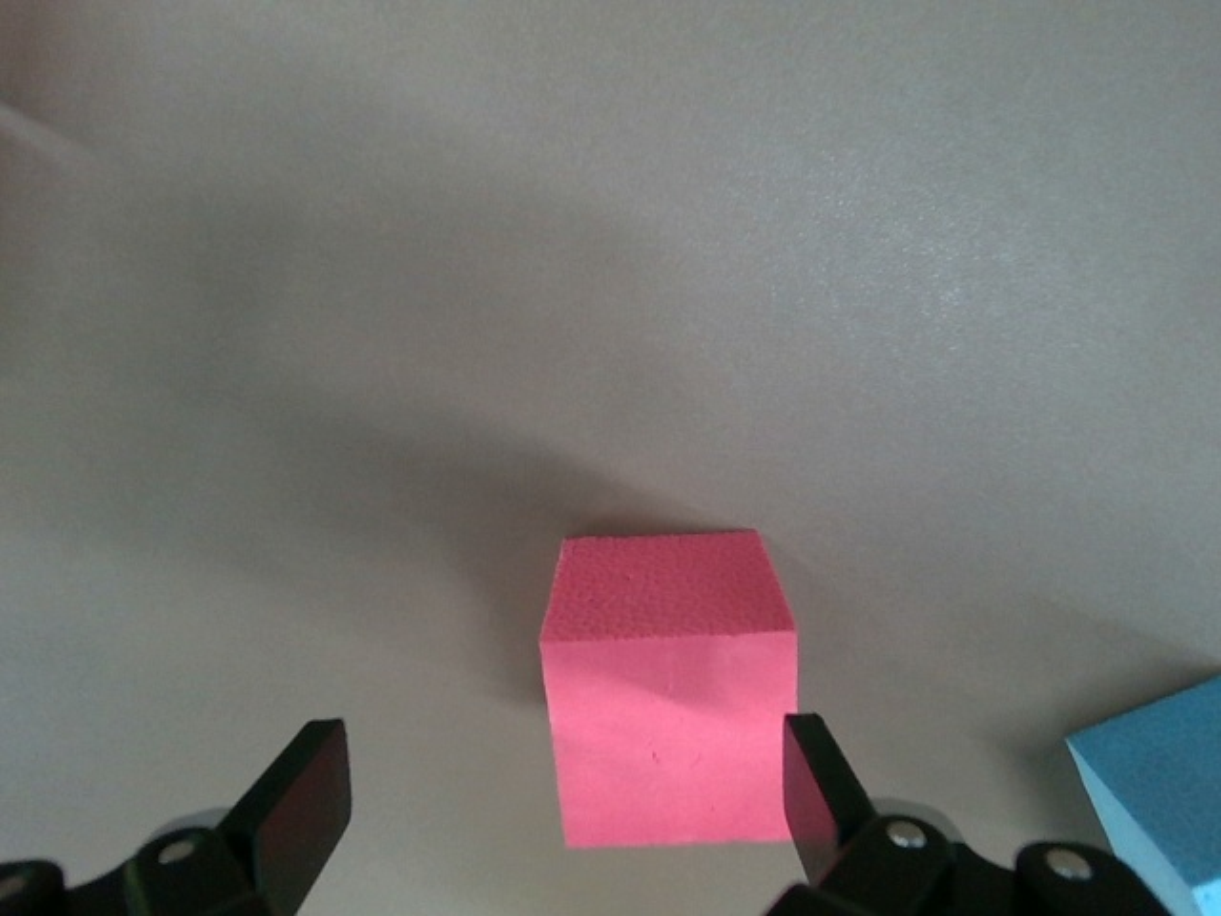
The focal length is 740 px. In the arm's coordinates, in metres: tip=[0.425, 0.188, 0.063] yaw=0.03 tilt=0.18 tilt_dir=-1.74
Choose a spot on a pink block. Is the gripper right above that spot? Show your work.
Pink block: at (668, 647)
Spot straight below the gripper: (570, 697)
Gap right in the picture ≈ 0.022 m
Gap up in the picture ≈ 0.013 m
Picture right, in the arm's axes = (cos(yaw), sin(yaw)) = (cos(0.03), sin(0.03)) = (1.000, 0.030)
Picture up, in the arm's axes = (-sin(yaw), cos(yaw)) = (-0.030, 1.000)
Move = gap right * picture right + gap up * picture up = 0.022 * (1.000, 0.030) + 0.013 * (-0.030, 1.000) = (0.022, 0.014) m
Goal = tip + move = (0.425, 0.188) + (0.022, 0.014) = (0.447, 0.202) m
Distance to move = sqrt(0.022^2 + 0.014^2) = 0.026 m
Lined up (within 0.02 m)? 0.026 >= 0.02, so no
